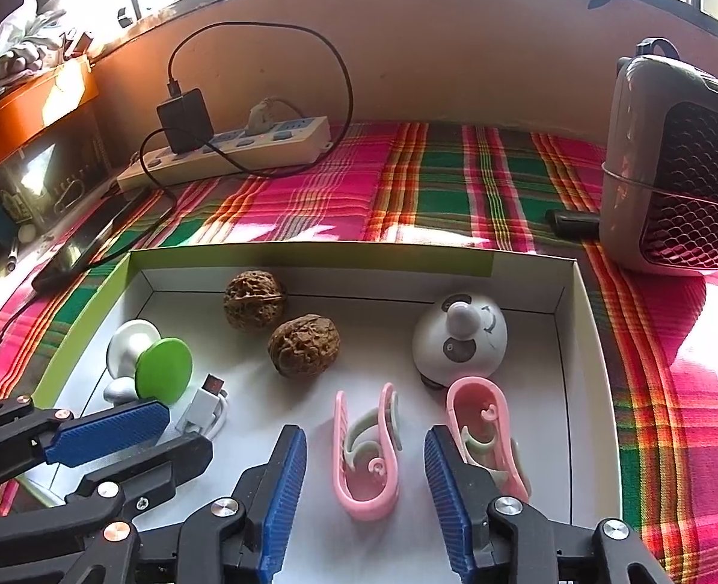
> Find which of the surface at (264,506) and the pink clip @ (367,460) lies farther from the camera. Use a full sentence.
Of the surface at (264,506) and the pink clip @ (367,460), the one sitting further away is the pink clip @ (367,460).
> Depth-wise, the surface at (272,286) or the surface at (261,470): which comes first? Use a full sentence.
The nearer to the camera, of the surface at (272,286) and the surface at (261,470), is the surface at (261,470).
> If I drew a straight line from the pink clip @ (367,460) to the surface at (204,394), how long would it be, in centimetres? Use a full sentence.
The distance of the pink clip @ (367,460) from the surface at (204,394) is about 7.0 cm.
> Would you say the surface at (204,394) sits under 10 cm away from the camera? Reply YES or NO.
NO.
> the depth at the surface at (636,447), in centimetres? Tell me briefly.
The depth at the surface at (636,447) is 11.1 cm.
